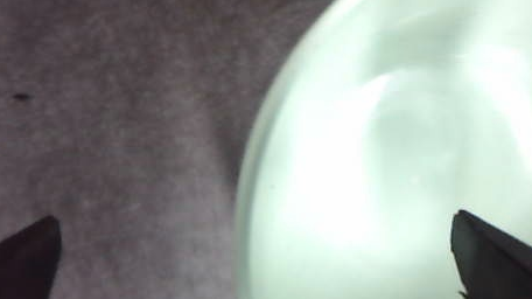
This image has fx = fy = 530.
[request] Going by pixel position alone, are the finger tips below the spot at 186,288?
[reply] No.
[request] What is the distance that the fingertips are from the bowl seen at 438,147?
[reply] It measures 7.6 centimeters.
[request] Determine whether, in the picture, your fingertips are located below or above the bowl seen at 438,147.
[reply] The fingertips appear below the bowl seen at 438,147 in the picture.
